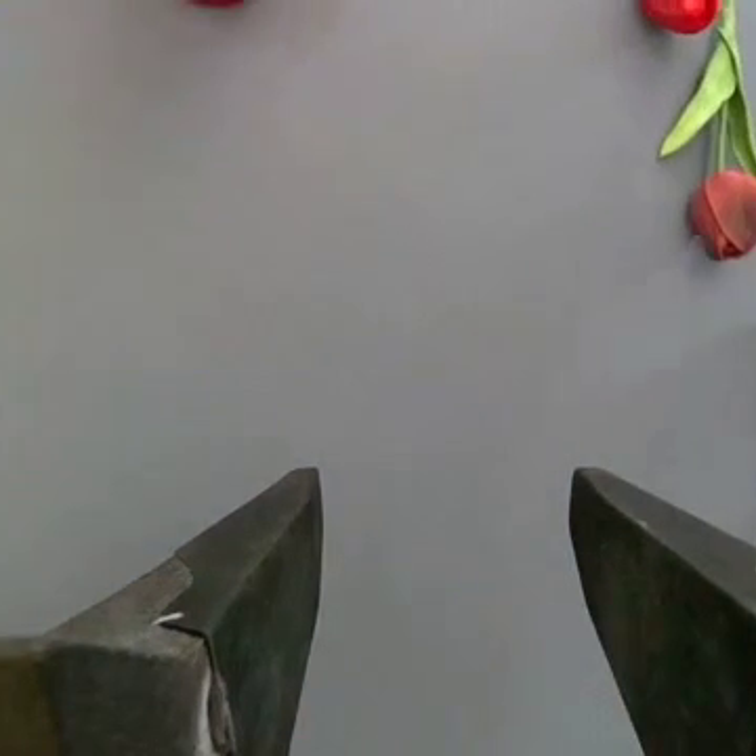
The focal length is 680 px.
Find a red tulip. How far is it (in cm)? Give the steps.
Location: (729, 196)
Opposite edges: (728, 171), (728, 259)
Span in the image = 259 - 171 = 88 px
Real span ≈ 4.4 cm
Distance = focal length · real span / span in the image = 680 · 4.4 / 88 = 34.0 cm
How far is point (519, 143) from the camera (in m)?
0.30
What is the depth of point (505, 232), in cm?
28.7
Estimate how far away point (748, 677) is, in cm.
6.2
